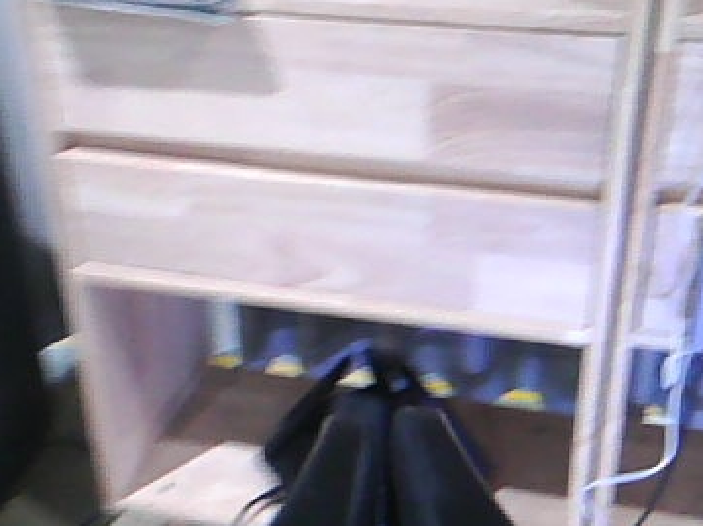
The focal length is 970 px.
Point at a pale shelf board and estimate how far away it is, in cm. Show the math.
Pixel: (118, 277)
Edge pixels: (71, 271), (589, 336)
Span in pixels = sqrt((589 - 71)^2 + (336 - 271)^2) = 522 px
True span ≈ 56.0 cm
Depth = focal length * true span / span in pixels = 970 * 56.0 / 522 = 104.1 cm
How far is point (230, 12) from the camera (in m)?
0.875
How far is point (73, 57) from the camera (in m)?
0.941
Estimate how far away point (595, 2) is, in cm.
82.3
